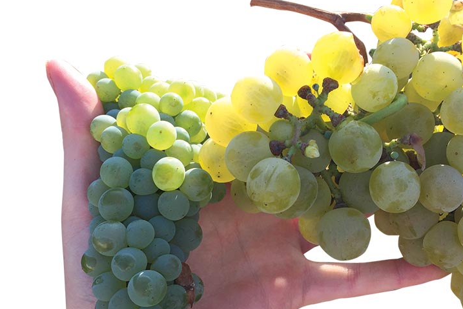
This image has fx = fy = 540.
Prompt: depth from camera for the green stem at 386,110
I need it in cm. Reply in plain English.
Response: Judging by eye, the green stem at 386,110 is 20.0 cm from the camera.

Prompt: depth from camera for the large-berried yellow grape cluster at 400,149
I need it in cm. Reply in plain English.
Response: Judging by eye, the large-berried yellow grape cluster at 400,149 is 21.1 cm from the camera.

Prompt: depth from camera for the yellow grape at 337,57
I need it in cm. Reply in plain English.
Response: Judging by eye, the yellow grape at 337,57 is 19.8 cm from the camera.

Prompt: depth from camera for point 152,227
I need it in cm. Reply in plain English.
Response: Judging by eye, point 152,227 is 20.8 cm from the camera.

Prompt: depth from camera for point 102,128
I need it in cm. Reply in plain English.
Response: Judging by eye, point 102,128 is 23.8 cm from the camera.

Prompt: depth from camera for point 176,174
I need it in cm. Reply in plain English.
Response: Judging by eye, point 176,174 is 21.2 cm from the camera.

Prompt: What distance is point 444,229 from the camera at (cm)? Reply in plain English.
Response: Looking through the camera, point 444,229 is about 21.5 cm away.

Prompt: Kindly provide the distance between the green stem at 386,110 and the large-berried yellow grape cluster at 400,149. I need it in cm. Reply in plain English.
Response: In the real scene, the green stem at 386,110 and the large-berried yellow grape cluster at 400,149 are separated by 2.0 cm, point to point.

